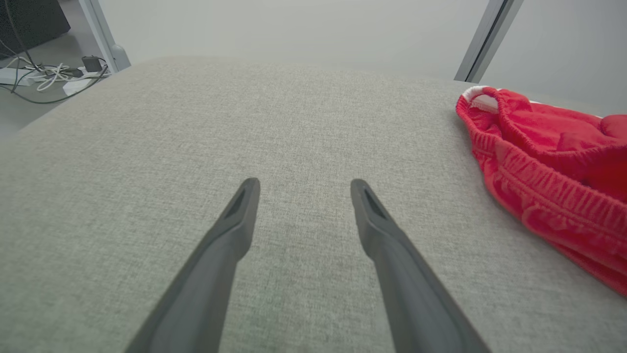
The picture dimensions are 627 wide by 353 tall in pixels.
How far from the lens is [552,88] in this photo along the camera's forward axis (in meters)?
0.578

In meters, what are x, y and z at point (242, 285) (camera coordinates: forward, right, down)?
(0.120, -0.035, 0.059)

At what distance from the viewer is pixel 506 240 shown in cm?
14.2

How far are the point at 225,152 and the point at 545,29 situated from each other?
722 millimetres

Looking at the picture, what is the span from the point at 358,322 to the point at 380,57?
2.067 ft

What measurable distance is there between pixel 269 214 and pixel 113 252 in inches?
3.44

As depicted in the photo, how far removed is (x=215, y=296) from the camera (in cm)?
6.3

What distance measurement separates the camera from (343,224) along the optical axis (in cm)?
14.6

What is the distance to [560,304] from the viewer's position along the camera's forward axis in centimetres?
11.8

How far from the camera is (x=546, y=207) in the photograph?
0.132 meters

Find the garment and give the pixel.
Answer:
[548,162]

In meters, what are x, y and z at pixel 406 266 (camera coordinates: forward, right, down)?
(0.066, 0.026, 0.027)

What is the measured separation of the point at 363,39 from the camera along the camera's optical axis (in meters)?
0.591

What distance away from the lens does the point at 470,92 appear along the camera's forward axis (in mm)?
221

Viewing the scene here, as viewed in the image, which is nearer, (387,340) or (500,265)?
(387,340)

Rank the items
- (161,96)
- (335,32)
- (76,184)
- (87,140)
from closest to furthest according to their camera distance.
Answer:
(76,184) < (87,140) < (161,96) < (335,32)

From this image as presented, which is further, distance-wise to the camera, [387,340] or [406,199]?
[406,199]

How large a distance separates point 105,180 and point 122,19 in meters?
0.792
